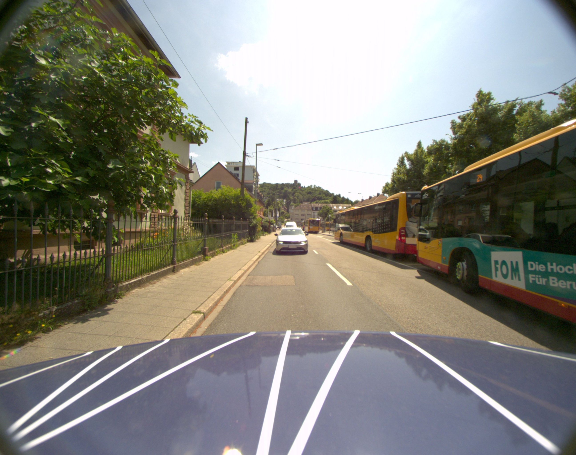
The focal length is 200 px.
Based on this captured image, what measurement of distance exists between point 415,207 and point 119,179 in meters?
7.92

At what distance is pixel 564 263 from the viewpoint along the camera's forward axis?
2592mm

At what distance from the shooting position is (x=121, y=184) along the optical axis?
128 inches

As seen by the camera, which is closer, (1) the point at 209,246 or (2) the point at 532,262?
(2) the point at 532,262

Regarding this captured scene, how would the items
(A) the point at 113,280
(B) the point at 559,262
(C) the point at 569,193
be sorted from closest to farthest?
(B) the point at 559,262
(A) the point at 113,280
(C) the point at 569,193

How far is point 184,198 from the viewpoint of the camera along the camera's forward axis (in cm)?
1362

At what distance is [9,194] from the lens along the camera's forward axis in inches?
87.3

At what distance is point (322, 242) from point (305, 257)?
7.91m

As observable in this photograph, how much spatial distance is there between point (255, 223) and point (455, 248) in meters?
13.4

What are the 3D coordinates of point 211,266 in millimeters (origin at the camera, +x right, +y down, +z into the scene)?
(-2753, 1308, 7181)

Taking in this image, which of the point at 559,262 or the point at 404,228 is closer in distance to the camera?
the point at 559,262

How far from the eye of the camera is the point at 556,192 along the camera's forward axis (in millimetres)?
4337

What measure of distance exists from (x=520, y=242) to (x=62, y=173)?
8044 mm

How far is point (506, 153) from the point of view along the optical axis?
377 cm

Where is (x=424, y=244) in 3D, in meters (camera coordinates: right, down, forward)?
(4.36, 0.47, 6.51)

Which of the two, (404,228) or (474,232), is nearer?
(474,232)

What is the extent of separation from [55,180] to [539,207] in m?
10.1

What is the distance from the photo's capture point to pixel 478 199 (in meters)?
4.91

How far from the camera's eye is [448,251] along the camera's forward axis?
515 centimetres

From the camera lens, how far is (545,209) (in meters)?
5.27

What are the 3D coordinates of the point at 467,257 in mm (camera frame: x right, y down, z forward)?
(3911, 610, 4427)

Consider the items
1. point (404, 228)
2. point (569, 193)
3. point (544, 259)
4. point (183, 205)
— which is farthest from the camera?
point (183, 205)

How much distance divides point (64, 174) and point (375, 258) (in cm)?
976
